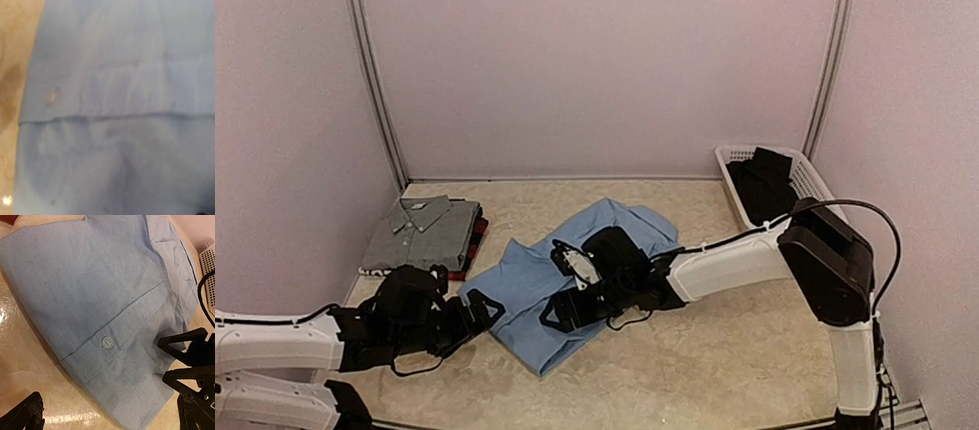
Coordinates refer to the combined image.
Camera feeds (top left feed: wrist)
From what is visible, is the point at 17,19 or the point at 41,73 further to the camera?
the point at 17,19

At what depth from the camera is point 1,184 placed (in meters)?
0.202

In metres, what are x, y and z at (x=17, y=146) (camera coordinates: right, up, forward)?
(-0.082, -0.035, 0.198)

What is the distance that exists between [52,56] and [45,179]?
107 millimetres

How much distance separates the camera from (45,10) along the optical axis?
0.224m

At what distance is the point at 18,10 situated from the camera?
25.9 centimetres

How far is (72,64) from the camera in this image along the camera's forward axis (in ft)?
0.605

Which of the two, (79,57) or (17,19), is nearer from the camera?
(79,57)

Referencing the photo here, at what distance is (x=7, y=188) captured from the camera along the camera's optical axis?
0.195m

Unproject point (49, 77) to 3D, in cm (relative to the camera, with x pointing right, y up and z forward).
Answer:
(-5.1, 2.6, 19.6)

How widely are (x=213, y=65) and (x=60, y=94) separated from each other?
0.117 m

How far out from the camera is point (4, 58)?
249 mm

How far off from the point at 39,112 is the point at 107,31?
0.286 ft

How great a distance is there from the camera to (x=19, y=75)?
223 millimetres

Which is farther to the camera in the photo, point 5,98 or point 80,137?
point 5,98

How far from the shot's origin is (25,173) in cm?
18.1

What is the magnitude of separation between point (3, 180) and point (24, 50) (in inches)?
5.21
